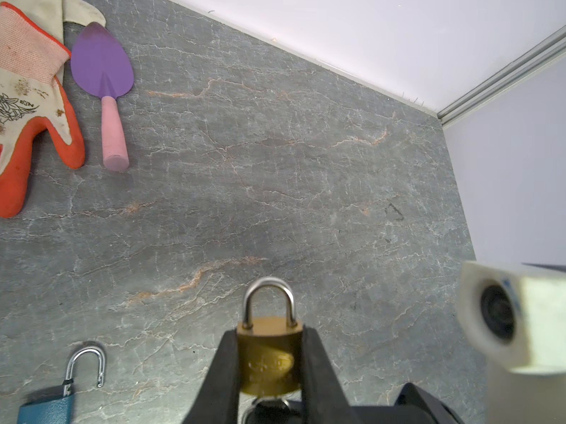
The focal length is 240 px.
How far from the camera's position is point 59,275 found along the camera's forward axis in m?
0.236

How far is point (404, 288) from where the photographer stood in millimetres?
447

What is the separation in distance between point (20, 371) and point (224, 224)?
0.238 metres

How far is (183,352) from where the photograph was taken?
0.267 meters

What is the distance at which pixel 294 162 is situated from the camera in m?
0.420

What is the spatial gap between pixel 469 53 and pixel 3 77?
82.3 cm

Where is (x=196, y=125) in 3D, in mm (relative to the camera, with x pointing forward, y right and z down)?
(357, -132, -124)

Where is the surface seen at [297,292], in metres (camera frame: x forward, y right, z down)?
(0.352, 0.020, 0.108)

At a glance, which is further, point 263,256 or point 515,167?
point 515,167

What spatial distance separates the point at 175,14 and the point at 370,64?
1.403 ft

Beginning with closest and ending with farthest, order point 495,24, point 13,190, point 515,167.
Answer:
point 13,190 → point 495,24 → point 515,167

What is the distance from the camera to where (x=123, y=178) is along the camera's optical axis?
289mm

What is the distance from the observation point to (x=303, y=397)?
0.070 meters

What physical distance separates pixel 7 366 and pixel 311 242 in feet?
1.183

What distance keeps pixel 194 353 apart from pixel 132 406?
2.78 inches

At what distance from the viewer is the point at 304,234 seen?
0.387 meters

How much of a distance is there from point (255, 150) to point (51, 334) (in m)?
0.324

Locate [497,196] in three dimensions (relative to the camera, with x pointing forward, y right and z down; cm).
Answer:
(58.1, 48.0, -3.3)

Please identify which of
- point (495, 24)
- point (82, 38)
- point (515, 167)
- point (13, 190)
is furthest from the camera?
point (515, 167)

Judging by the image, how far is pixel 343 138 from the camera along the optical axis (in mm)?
495

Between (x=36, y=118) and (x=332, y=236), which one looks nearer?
(x=36, y=118)

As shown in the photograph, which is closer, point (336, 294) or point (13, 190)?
point (13, 190)

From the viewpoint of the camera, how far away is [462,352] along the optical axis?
46.4 centimetres
